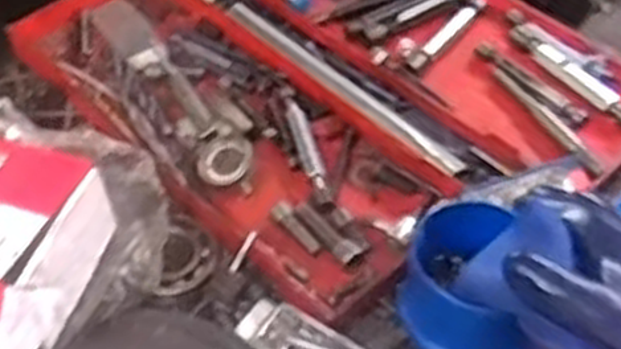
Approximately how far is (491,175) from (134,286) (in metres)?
0.281

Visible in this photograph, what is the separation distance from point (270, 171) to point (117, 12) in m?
0.229

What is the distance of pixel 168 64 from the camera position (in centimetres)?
82.2

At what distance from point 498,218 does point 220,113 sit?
236 millimetres

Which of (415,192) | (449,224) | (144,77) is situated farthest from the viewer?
(144,77)

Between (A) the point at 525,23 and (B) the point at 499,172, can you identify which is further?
(A) the point at 525,23

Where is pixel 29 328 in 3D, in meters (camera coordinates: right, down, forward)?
(-0.162, 0.089, 0.583)

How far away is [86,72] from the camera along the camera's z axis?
82.1 centimetres

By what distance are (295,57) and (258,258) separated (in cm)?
19.8

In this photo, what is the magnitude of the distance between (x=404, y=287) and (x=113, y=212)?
205mm

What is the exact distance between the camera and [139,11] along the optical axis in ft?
2.889

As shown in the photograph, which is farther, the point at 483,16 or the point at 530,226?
the point at 483,16

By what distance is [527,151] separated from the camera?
786mm

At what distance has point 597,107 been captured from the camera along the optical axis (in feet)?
2.645

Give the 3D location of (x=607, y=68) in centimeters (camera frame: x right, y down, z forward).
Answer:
(23.7, -8.6, 82.7)

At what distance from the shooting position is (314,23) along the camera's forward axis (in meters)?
0.865

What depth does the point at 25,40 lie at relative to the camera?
82.8 cm

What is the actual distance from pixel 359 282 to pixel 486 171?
0.478 ft

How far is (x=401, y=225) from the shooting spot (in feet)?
2.352

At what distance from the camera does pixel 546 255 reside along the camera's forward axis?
0.619 m

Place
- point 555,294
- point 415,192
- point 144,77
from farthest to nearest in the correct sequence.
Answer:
1. point 144,77
2. point 415,192
3. point 555,294

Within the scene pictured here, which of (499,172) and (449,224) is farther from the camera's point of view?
(499,172)

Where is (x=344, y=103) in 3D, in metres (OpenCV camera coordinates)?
(0.027, -0.055, 0.792)
